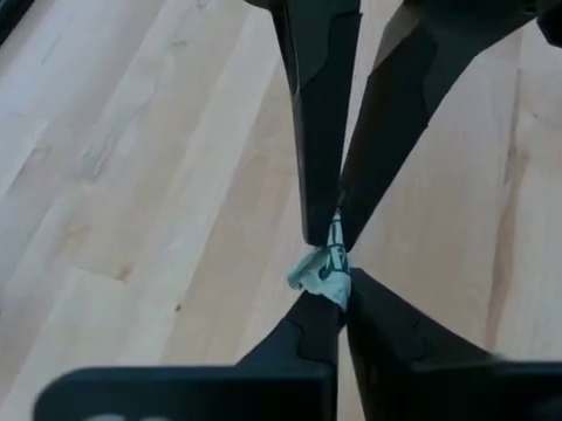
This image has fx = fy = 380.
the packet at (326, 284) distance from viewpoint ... 9.1 cm.
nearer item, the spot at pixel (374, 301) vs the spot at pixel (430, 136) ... The spot at pixel (374, 301).
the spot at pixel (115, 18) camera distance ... 38.3 cm.
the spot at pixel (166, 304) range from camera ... 24.9 cm.
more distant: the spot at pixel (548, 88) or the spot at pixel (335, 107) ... The spot at pixel (548, 88).
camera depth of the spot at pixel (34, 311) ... 26.6 cm.
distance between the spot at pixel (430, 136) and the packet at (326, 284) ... 20.8 cm.
